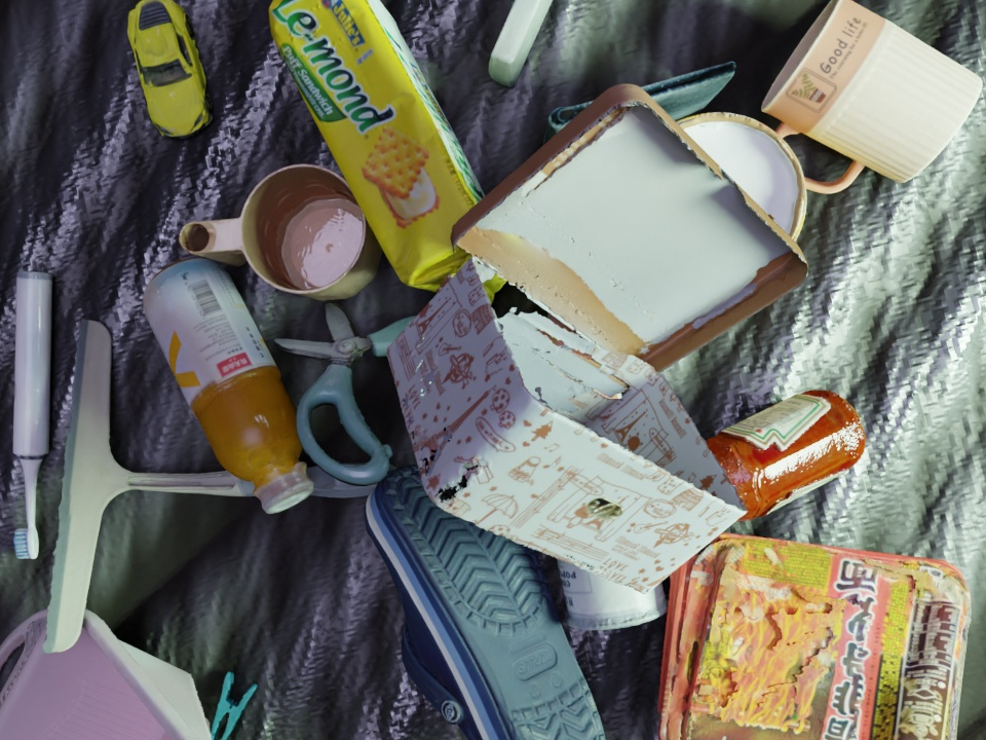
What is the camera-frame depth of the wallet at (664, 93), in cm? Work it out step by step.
Edges: (545, 133), (727, 83)
Actual size across the view ≈ 12.7 cm
Size in pixels = √((727 - 545)² + (133 - 83)²) = 189 px
Focal length ≈ 940 px
Distance from the camera = focal length × actual size / size in pixels = 940 × 12.7 / 189 = 63.2 cm
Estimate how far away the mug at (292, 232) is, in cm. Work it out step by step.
Edges: (184, 224), (357, 294)
Actual size across the view ≈ 13.0 cm
Size in pixels = √((357 - 184)² + (294 - 224)²) = 187 px
Distance from the camera = focal length × actual size / size in pixels = 940 × 13.0 / 187 = 65.3 cm
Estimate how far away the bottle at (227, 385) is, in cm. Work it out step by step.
Edges: (171, 264), (292, 506)
Actual size across the view ≈ 19.1 cm
Size in pixels = √((292 - 171)² + (506 - 264)²) = 271 px
Distance from the camera = focal length × actual size / size in pixels = 940 × 19.1 / 271 = 66.3 cm
